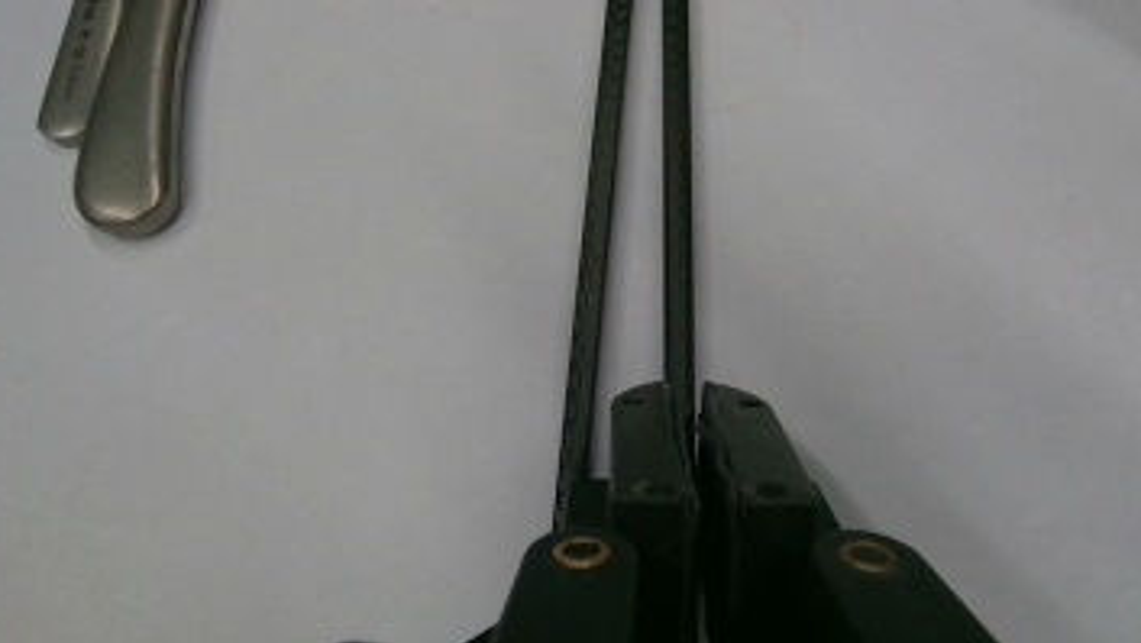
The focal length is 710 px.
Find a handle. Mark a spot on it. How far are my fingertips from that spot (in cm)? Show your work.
Where the fingertips would meet: at (669, 429), depth ≈ 11.2 cm
Handle: at (130, 143), depth ≈ 13.6 cm
Forward = object depth − fingertip depth = 13.6 − 11.2 = 2.4 cm
Right of the fingertips ≈ -10.3 cm
Down from the fingertips ≈ -5.4 cm
Straight-line distance = √(forward² + right² + down²) = √(2.4² + (-10.3)² + (-5.4)²) = 11.9 cm
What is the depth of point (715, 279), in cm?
12.2
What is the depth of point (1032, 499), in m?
0.10
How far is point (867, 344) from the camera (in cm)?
11.5
